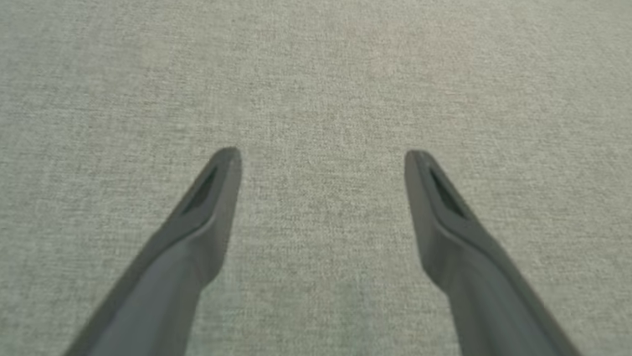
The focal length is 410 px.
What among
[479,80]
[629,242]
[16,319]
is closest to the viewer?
[16,319]

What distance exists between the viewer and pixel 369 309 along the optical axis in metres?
0.14

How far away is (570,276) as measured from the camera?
162 millimetres

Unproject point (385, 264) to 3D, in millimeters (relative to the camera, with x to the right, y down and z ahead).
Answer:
(25, 31, 152)

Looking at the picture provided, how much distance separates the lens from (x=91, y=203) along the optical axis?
0.14 metres

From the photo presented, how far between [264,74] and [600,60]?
0.22 meters

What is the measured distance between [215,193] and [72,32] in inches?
6.55

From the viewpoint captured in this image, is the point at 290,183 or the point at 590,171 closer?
the point at 290,183

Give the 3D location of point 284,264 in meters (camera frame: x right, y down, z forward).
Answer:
(-0.011, 0.030, 0.146)

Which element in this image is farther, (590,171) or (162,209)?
(590,171)

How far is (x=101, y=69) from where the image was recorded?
181 millimetres

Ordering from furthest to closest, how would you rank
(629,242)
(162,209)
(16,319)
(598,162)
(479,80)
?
(479,80) > (598,162) > (629,242) > (162,209) > (16,319)

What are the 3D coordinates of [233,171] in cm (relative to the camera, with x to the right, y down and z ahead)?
(-2.0, -0.2, 9.7)

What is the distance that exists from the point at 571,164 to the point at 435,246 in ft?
0.49

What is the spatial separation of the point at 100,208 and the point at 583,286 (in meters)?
0.18

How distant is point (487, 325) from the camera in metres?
0.07

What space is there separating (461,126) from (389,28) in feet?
0.27

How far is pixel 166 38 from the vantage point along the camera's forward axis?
0.20 m

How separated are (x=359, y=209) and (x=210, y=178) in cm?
8.1

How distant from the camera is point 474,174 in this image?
18.1 cm

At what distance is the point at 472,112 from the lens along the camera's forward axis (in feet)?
0.67

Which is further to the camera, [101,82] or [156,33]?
[156,33]

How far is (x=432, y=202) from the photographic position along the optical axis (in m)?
0.09
